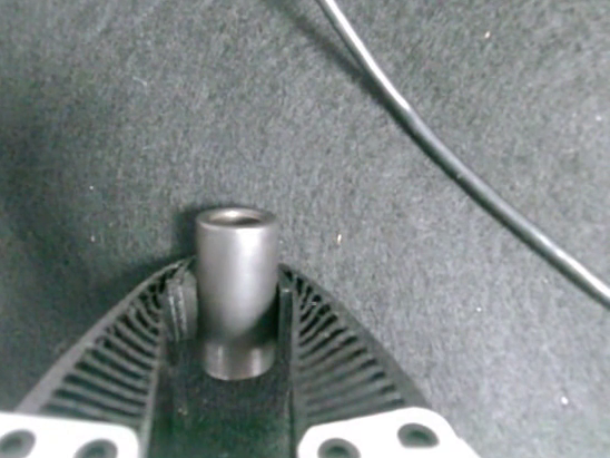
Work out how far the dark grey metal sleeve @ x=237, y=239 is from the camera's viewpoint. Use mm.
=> 109 mm
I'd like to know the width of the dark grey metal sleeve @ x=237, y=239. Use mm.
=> 17 mm
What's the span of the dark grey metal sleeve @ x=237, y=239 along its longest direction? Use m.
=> 0.039 m
